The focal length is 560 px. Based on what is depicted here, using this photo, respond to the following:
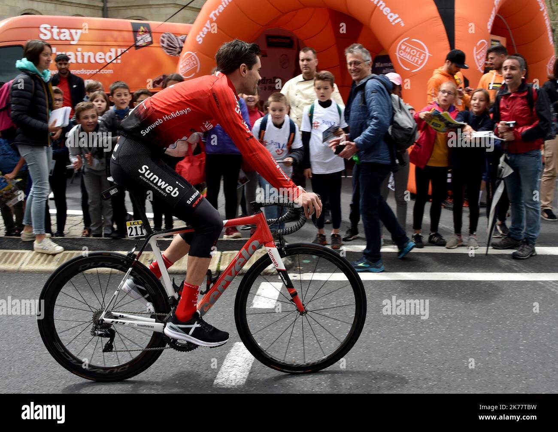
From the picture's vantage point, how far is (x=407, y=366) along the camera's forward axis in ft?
11.5

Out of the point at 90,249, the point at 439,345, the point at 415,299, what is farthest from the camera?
the point at 90,249

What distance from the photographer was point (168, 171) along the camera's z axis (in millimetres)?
3246

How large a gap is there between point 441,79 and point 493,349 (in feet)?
15.6

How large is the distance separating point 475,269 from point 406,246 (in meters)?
0.71

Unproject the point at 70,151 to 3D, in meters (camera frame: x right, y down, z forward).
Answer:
(-2.35, -0.73, 6.36)

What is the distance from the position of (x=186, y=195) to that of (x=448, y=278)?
3.01 m

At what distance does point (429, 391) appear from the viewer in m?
3.20

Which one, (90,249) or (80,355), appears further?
(90,249)

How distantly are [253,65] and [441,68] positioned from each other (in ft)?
17.3

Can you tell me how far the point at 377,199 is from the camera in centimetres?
545

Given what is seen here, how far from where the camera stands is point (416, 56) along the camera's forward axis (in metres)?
8.52

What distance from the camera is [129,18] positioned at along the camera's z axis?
93.8 feet

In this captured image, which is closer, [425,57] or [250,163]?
[250,163]

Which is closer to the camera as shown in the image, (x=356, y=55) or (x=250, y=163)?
(x=250, y=163)

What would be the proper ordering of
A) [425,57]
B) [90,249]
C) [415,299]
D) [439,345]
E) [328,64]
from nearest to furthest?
[439,345] < [415,299] < [90,249] < [425,57] < [328,64]

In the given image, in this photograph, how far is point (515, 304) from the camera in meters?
4.55

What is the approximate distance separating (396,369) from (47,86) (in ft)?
15.0

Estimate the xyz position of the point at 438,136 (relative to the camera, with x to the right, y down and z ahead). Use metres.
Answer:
(1.79, -0.89, 6.34)

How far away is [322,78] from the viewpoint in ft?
20.1

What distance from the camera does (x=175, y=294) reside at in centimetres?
338

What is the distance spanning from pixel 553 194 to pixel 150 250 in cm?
674

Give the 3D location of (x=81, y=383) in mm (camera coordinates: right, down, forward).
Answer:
(-1168, 989, 3332)
